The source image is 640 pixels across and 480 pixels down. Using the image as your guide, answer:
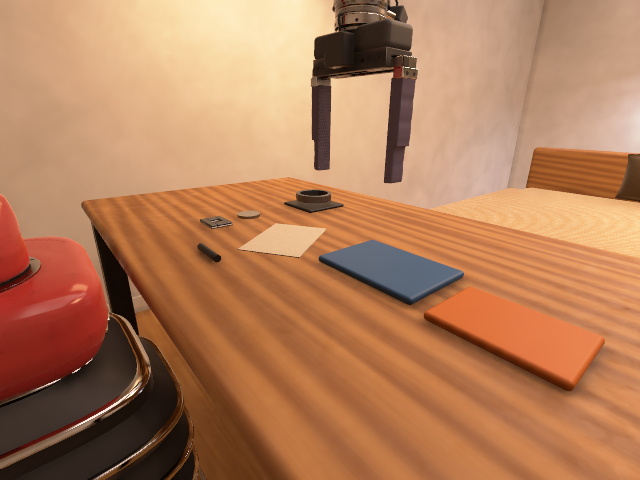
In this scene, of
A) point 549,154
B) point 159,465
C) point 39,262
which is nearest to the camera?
point 39,262

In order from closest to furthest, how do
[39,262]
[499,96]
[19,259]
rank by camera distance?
1. [19,259]
2. [39,262]
3. [499,96]

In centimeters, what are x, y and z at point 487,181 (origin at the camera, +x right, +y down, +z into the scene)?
(213.9, -74.7, 434.1)

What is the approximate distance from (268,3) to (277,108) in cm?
56.5

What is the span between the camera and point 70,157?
1565mm

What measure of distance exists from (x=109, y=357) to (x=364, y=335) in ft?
1.342

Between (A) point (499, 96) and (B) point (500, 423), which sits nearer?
(B) point (500, 423)

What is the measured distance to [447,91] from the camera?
3.285m

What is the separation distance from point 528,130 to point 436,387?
5.089 meters

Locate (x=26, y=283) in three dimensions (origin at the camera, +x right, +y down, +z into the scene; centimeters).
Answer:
(-38.5, 5.7, 44.6)

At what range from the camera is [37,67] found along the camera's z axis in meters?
1.416

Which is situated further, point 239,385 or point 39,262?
point 39,262

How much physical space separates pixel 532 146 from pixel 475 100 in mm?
1387

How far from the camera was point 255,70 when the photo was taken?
79.31 inches

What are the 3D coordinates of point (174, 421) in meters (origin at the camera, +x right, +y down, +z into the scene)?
(-0.234, 0.291, 0.546)

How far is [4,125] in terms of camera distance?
1399 mm

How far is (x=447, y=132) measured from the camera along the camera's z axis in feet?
11.388

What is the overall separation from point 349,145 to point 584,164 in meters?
1.747

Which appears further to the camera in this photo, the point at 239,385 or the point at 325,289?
the point at 325,289

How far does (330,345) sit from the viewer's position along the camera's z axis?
0.422m

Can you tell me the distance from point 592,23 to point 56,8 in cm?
493.0

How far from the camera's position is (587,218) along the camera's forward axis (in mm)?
1742

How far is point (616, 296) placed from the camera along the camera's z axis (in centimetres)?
55.0
